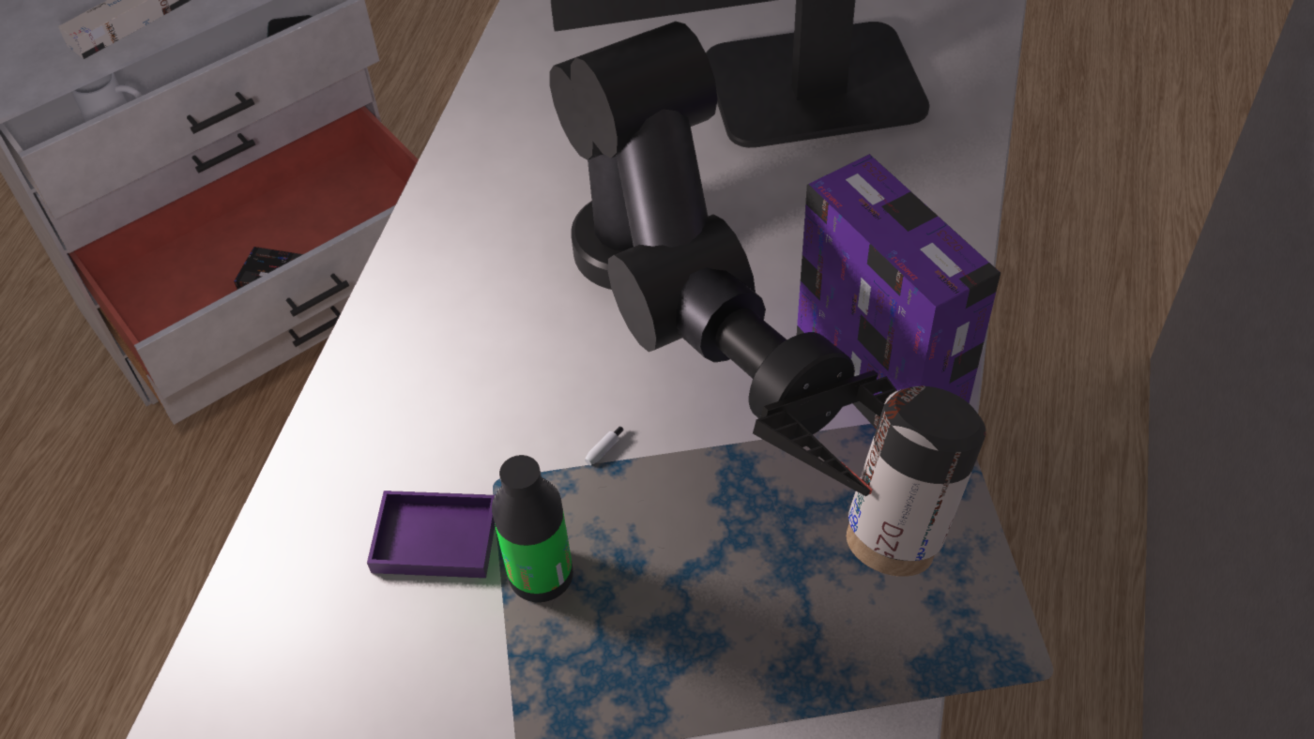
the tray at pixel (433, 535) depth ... 112.7 cm.
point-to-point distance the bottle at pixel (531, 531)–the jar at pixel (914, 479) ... 29.1 cm.
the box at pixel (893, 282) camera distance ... 103.7 cm.
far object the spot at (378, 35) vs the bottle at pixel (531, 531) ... The spot at (378, 35).
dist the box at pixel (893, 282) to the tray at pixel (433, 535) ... 43.3 cm.
